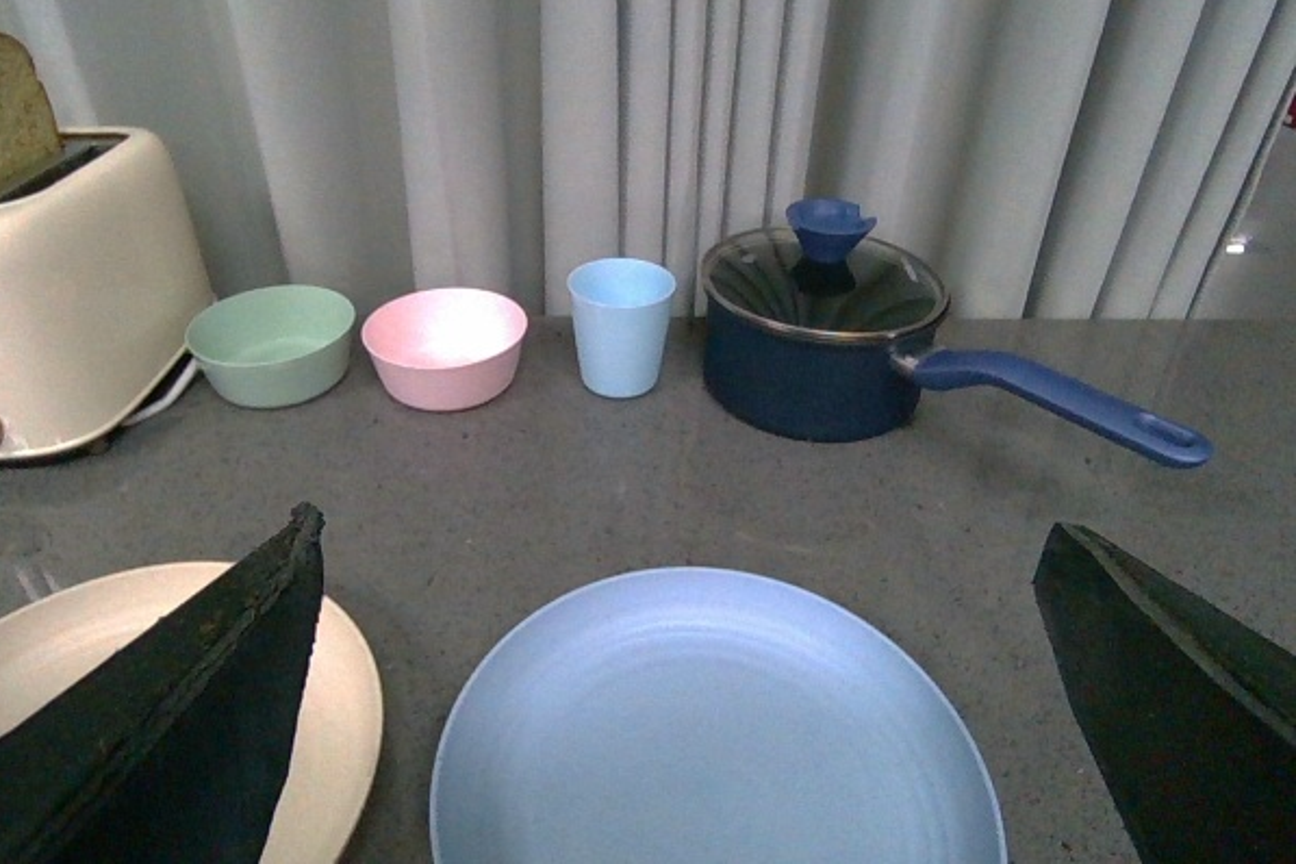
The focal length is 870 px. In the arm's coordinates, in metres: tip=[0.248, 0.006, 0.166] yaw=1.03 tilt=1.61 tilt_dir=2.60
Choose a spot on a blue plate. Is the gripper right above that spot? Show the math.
Blue plate: pixel (713, 721)
Where the gripper would land: below the image
Error right in the image ~ 0.034 m
Error up in the image ~ 0.186 m
Image right, in the arm's axes = (cos(yaw), sin(yaw)) = (cos(1.03), sin(1.03)) = (0.515, 0.857)
Image up, in the arm's axes = (-sin(yaw), cos(yaw)) = (-0.857, 0.515)
Move = error right * image right + error up * image up = 0.034 * (0.515, 0.857) + 0.186 * (-0.857, 0.515) = (-0.142, 0.125) m
Goal = tip + move = (0.248, 0.006) + (-0.142, 0.125) = (0.106, 0.131) m
Length of the move = sqrt((-0.142)**2 + 0.125**2) = 0.189 m
Lined up (within 0.02 m)? 0.189 >= 0.02, so no
